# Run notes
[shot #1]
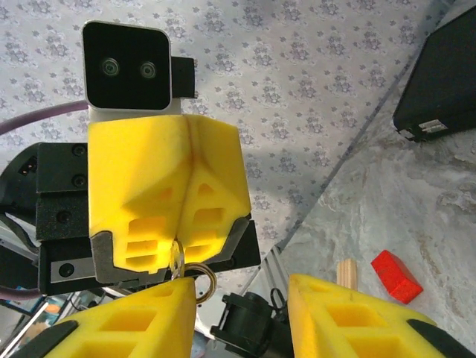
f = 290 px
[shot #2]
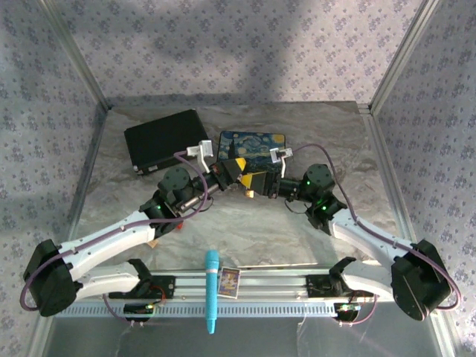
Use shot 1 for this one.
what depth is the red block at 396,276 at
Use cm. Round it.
35
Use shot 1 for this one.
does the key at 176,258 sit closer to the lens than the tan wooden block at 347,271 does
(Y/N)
Y
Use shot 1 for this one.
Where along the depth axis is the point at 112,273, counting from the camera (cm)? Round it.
10
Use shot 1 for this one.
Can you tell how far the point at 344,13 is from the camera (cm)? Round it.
66
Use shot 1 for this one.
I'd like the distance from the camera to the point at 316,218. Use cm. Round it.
66
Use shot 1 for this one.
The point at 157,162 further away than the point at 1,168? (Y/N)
N
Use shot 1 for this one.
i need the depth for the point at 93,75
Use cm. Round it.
14
